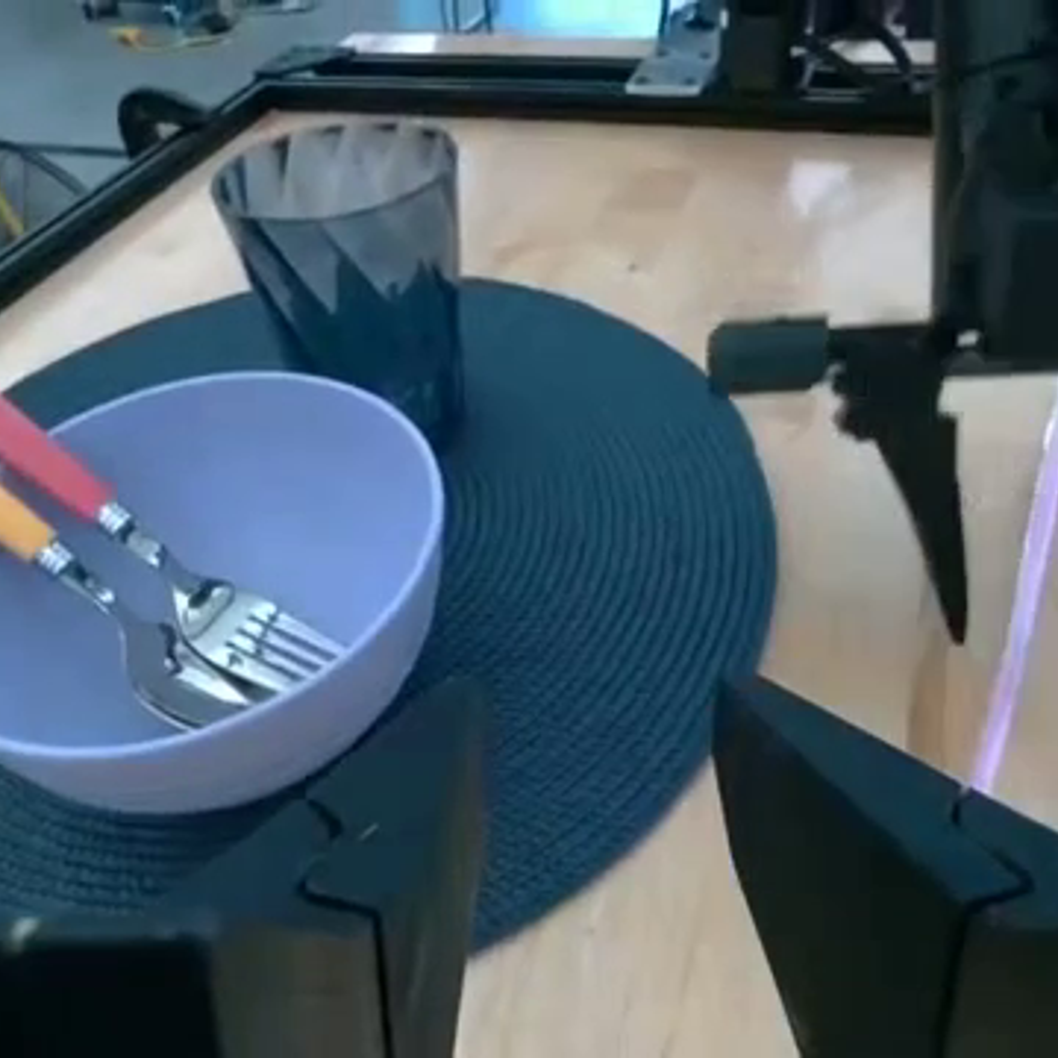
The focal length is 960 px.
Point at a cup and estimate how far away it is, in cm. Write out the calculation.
Pixel: (339, 251)
Edge pixels: (251, 285), (456, 285)
Size in the image = 456 - 251 = 205 px
True size ~ 7.4 cm
Distance = focal length * true size / size in the image = 960 * 7.4 / 205 = 34.7 cm
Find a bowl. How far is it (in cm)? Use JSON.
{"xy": [271, 495], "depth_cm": 31.4}
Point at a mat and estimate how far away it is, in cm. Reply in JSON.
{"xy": [612, 589], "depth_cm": 32.2}
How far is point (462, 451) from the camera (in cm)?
38.4
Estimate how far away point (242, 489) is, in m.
0.314
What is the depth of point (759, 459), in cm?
36.7
